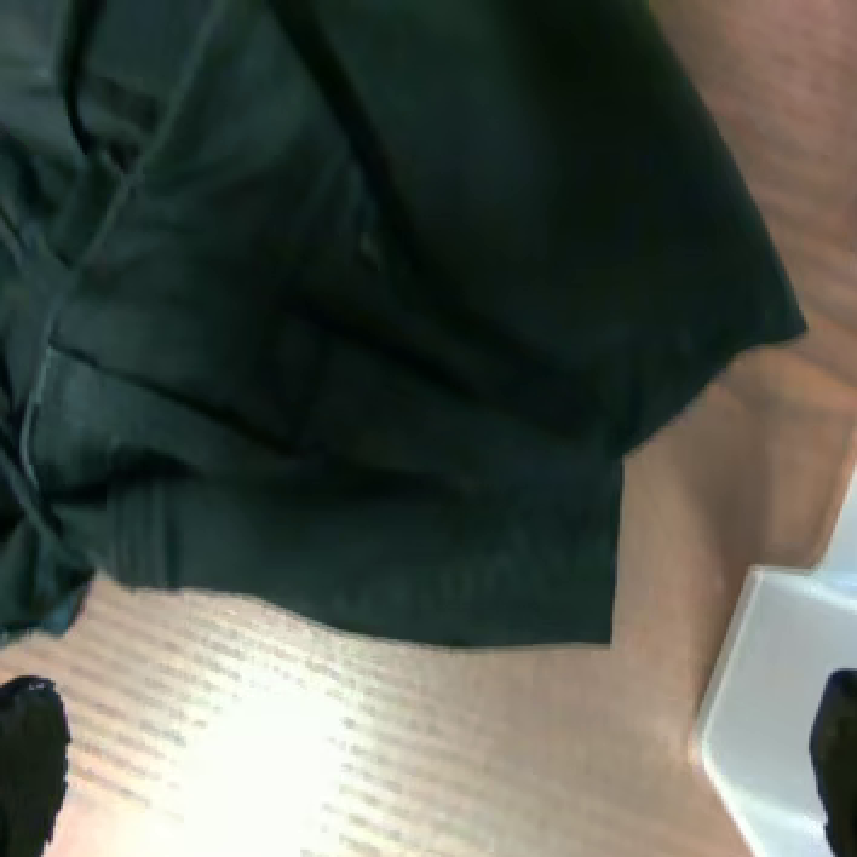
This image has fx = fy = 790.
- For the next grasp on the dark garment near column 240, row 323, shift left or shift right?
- Left
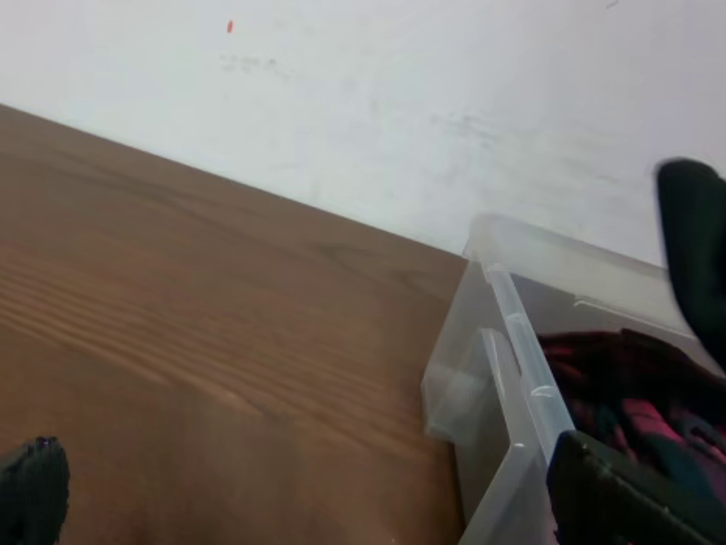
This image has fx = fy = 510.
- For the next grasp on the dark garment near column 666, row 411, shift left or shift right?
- Right
